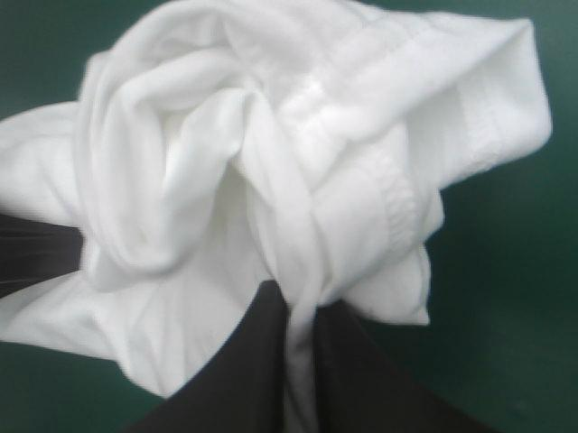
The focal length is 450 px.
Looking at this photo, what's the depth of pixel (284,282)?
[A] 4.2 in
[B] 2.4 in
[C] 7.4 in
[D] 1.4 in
[A] 4.2 in
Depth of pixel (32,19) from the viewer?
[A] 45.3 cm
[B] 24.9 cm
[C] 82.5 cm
[B] 24.9 cm
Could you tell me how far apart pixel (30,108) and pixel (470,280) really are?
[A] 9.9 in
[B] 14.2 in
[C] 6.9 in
[A] 9.9 in
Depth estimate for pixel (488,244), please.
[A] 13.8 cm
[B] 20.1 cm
[A] 13.8 cm
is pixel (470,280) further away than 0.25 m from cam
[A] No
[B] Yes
[A] No
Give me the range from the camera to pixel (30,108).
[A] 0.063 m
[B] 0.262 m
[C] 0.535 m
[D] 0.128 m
[B] 0.262 m
